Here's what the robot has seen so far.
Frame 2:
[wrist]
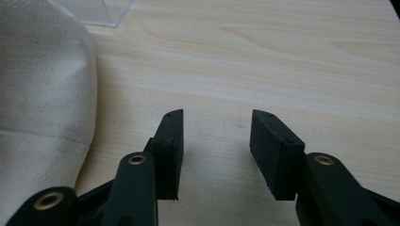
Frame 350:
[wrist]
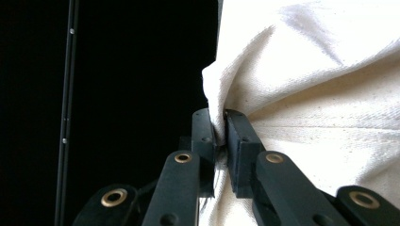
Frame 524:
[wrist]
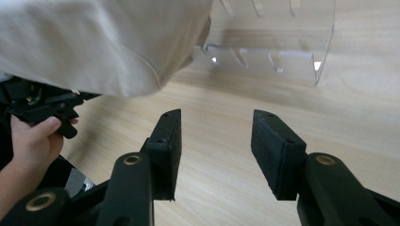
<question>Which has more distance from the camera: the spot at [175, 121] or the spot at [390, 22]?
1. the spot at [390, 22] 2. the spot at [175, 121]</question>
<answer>1</answer>
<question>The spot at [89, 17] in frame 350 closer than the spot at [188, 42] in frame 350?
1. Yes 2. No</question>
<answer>1</answer>
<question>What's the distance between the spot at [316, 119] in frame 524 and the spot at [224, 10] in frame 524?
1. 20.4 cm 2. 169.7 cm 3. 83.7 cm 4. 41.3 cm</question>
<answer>1</answer>
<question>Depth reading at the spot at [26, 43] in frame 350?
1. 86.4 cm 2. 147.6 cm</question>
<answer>1</answer>
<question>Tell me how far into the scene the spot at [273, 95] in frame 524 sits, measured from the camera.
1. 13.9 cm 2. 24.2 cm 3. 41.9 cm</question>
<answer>2</answer>
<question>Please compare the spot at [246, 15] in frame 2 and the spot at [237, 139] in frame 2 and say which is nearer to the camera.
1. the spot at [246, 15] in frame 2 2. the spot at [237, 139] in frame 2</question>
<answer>2</answer>
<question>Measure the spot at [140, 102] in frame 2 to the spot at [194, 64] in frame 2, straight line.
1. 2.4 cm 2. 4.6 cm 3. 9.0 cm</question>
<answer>2</answer>
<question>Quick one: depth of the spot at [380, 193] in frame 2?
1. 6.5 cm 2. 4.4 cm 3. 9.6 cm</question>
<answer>3</answer>
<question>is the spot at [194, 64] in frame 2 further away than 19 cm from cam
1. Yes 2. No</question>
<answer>2</answer>
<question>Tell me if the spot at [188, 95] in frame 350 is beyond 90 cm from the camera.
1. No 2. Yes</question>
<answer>2</answer>
